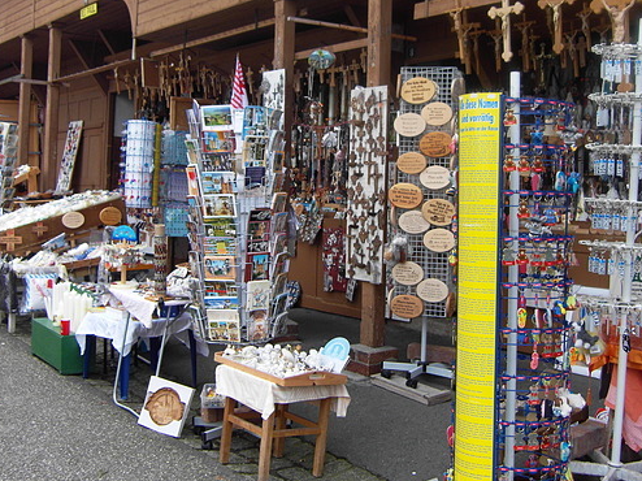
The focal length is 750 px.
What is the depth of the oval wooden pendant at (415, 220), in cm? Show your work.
Edges: (397, 224), (429, 224)
Actual span ≈ 28.2 cm
Apparent span = 429 − 397 = 32 px
Depth = focal length × actual span / apparent span = 750 × 28.2 / 32 = 660.9 cm
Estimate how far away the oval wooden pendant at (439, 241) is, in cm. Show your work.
Edges: (422, 240), (455, 240)
Actual span ≈ 28.5 cm
Apparent span = 455 − 422 = 33 px
Depth = focal length × actual span / apparent span = 750 × 28.5 / 33 = 647.7 cm
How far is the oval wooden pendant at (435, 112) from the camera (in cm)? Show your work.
Edges: (420, 114), (453, 114)
Actual span ≈ 28.7 cm
Apparent span = 453 − 420 = 33 px
Depth = focal length × actual span / apparent span = 750 × 28.7 / 33 = 652.3 cm
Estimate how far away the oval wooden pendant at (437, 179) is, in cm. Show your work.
Edges: (419, 177), (451, 177)
Actual span ≈ 28.3 cm
Apparent span = 451 − 419 = 32 px
Depth = focal length × actual span / apparent span = 750 × 28.3 / 32 = 663.3 cm
